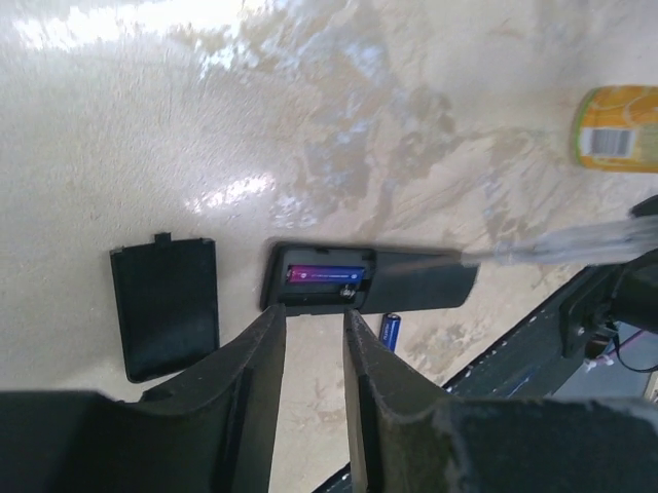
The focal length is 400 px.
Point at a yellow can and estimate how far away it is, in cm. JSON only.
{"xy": [615, 126], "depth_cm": 28.9}
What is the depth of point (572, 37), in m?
0.279
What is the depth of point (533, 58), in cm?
26.0
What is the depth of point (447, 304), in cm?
25.8
